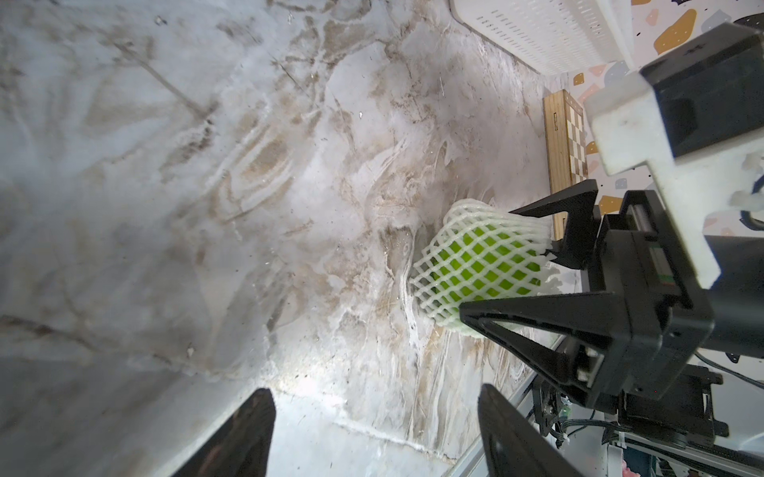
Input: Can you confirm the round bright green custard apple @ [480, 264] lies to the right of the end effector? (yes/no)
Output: Yes.
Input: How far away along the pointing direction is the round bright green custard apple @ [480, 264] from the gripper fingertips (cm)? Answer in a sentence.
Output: To be level with the round bright green custard apple @ [480, 264], the gripper must still advance 9.0 centimetres.
